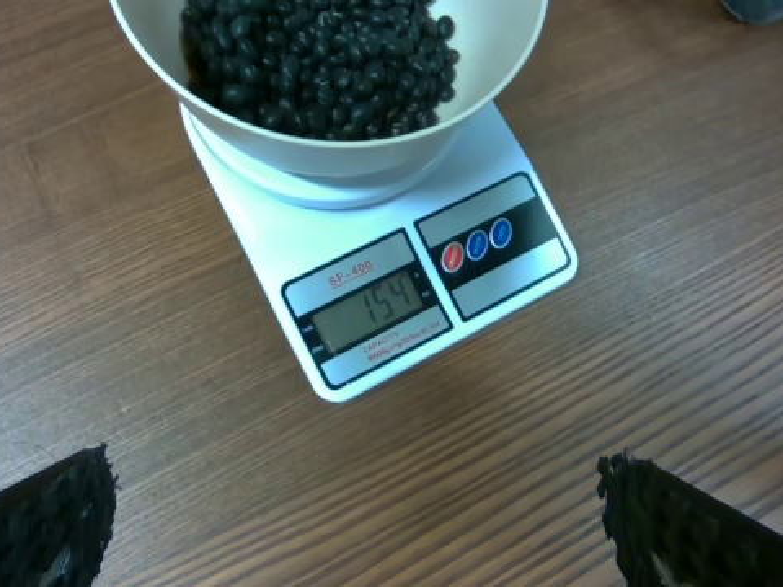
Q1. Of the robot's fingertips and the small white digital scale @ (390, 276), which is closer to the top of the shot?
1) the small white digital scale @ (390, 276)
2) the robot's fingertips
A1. 1

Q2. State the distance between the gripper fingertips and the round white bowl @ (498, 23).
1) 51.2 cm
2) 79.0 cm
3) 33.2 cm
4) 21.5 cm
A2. 4

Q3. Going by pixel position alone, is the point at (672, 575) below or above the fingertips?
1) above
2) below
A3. 2

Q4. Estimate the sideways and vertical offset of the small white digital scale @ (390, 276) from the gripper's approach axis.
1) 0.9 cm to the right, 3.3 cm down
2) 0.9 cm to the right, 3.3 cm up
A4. 1

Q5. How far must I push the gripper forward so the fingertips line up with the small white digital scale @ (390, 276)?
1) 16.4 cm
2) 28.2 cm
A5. 1

